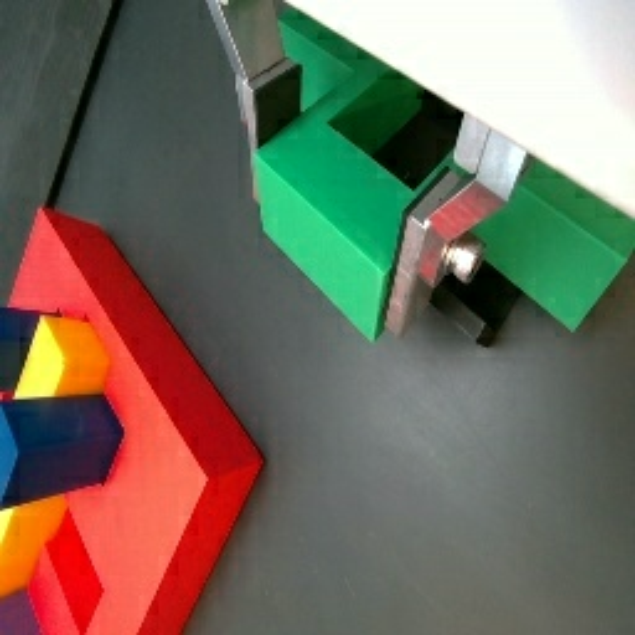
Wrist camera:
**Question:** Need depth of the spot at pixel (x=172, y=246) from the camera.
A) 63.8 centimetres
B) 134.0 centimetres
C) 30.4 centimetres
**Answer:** C)

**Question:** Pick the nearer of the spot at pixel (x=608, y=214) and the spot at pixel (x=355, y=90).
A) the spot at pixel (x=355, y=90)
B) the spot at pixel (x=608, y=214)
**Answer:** B)

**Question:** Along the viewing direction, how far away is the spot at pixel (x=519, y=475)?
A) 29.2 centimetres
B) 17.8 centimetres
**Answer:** B)

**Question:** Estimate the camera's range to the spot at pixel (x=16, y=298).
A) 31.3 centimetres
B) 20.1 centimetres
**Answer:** A)

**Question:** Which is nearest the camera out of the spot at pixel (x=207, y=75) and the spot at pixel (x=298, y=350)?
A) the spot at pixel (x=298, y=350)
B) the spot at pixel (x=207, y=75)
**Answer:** A)

